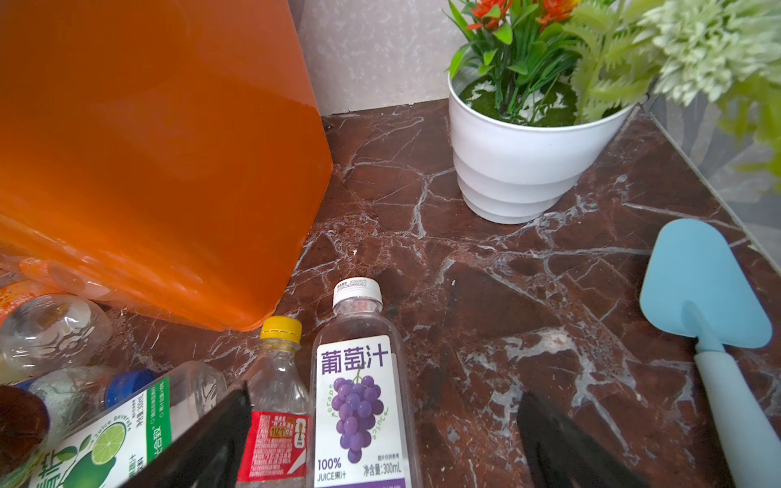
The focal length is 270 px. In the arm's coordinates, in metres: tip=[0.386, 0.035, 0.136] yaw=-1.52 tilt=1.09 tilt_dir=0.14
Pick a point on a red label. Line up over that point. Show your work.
Red label: pixel (275, 446)
Spot straight below the gripper: (401, 425)
Offset right in the picture ~ -0.073 m
Offset up in the picture ~ -0.009 m
Picture right, in the arm's axes = (cos(yaw), sin(yaw)) = (cos(-1.52), sin(-1.52)) = (0.051, -0.999)
Picture up, in the arm's axes = (-sin(yaw), cos(yaw)) = (0.999, 0.051)
Move = offset right * picture right + offset up * picture up = -0.073 * (0.051, -0.999) + (-0.009) * (0.999, 0.051) = (-0.013, 0.072) m
Goal = tip + move = (0.386, 0.035) + (-0.013, 0.072) = (0.373, 0.107) m
Length of the move = sqrt((-0.013)**2 + 0.072**2) = 0.073 m
Lined up before the move (within 0.02 m)? 0.073 >= 0.02, so no
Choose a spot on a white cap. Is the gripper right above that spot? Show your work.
White cap: pixel (358, 291)
Spot straight below the gripper: (401, 425)
Offset right in the picture ~ -0.029 m
Offset up in the picture ~ 0.084 m
Picture right, in the arm's axes = (cos(yaw), sin(yaw)) = (cos(-1.52), sin(-1.52)) = (0.051, -0.999)
Picture up, in the arm's axes = (-sin(yaw), cos(yaw)) = (0.999, 0.051)
Move = offset right * picture right + offset up * picture up = -0.029 * (0.051, -0.999) + 0.084 * (0.999, 0.051) = (0.082, 0.033) m
Goal = tip + move = (0.386, 0.035) + (0.082, 0.033) = (0.468, 0.068) m
Length of the move = sqrt(0.082**2 + 0.033**2) = 0.088 m
Lined up (within 0.02 m)? 0.088 >= 0.02, so no
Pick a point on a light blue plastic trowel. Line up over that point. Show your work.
Light blue plastic trowel: pixel (702, 287)
Spot straight below the gripper: (401, 425)
Offset right in the picture ~ 0.229 m
Offset up in the picture ~ 0.080 m
Picture right, in the arm's axes = (cos(yaw), sin(yaw)) = (cos(-1.52), sin(-1.52)) = (0.051, -0.999)
Picture up, in the arm's axes = (-sin(yaw), cos(yaw)) = (0.999, 0.051)
Move = offset right * picture right + offset up * picture up = 0.229 * (0.051, -0.999) + 0.080 * (0.999, 0.051) = (0.092, -0.225) m
Goal = tip + move = (0.386, 0.035) + (0.092, -0.225) = (0.478, -0.190) m
Length of the move = sqrt(0.092**2 + (-0.225)**2) = 0.243 m
Lined up before the move (within 0.02 m)? 0.243 >= 0.02, so no
